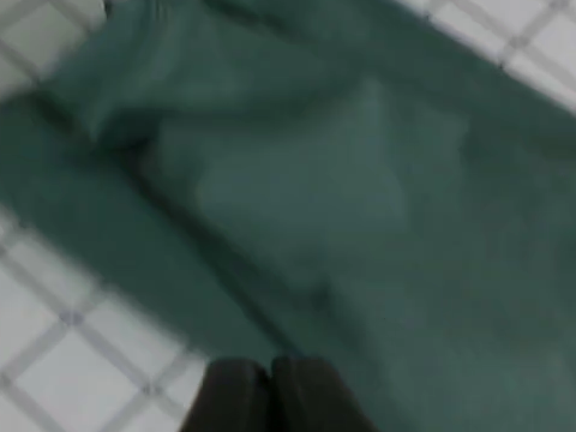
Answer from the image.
Depth reading at the surface at (171, 229)? Roughly is fine.
44 cm
Say the depth of the surface at (450, 4). Roughly is fine.
59 cm
Answer this for the image: the surface at (399, 251) closer to the camera than the surface at (565, 143)?
yes
For this image, determine the depth of the surface at (552, 327). Roughly is fine.
46 cm
Distance of the surface at (131, 381) from the lens? Roughly is fine.
46 cm
Taking 85 cm as the threshold, is the surface at (191, 257) beyond it from the camera?
no
